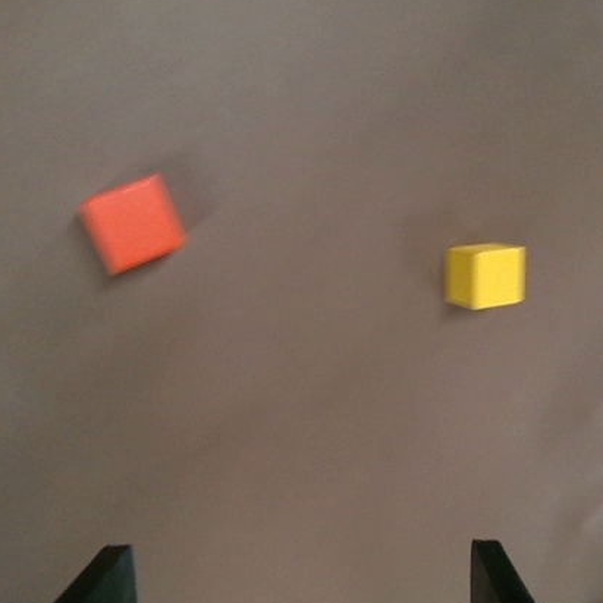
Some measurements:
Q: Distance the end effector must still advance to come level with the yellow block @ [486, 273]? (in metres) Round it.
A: About 0.34 m.
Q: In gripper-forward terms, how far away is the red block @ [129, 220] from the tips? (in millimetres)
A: About 225 mm.
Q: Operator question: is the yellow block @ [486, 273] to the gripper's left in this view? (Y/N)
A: N.
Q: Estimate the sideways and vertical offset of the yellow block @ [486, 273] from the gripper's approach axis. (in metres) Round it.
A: Right: 0.14 m; up: 0.09 m.
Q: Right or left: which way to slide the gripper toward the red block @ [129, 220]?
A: Left.
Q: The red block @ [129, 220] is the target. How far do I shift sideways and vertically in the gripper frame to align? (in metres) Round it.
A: Left: 0.13 m; up: 0.12 m.
